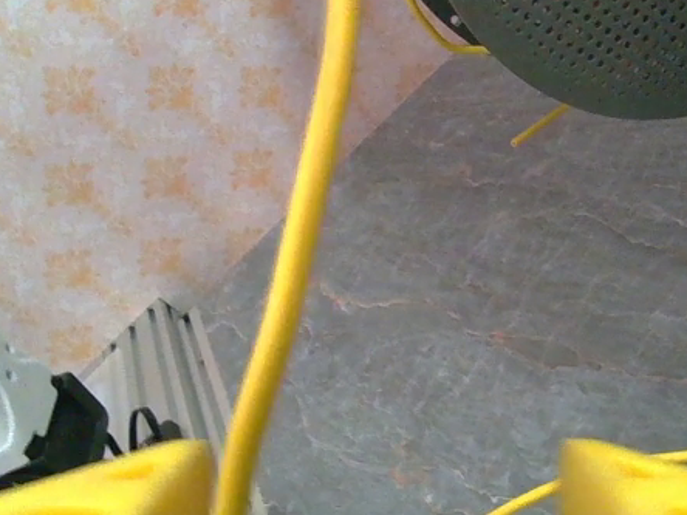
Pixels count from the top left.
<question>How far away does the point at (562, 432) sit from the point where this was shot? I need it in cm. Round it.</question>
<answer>approximately 30 cm</answer>
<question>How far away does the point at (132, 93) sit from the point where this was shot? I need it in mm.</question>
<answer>approximately 621 mm</answer>
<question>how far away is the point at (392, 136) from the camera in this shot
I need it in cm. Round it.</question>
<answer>approximately 61 cm</answer>
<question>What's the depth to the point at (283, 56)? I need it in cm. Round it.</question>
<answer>approximately 66 cm</answer>
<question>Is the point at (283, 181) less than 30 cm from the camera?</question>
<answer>no</answer>
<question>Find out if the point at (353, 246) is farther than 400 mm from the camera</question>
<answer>yes</answer>
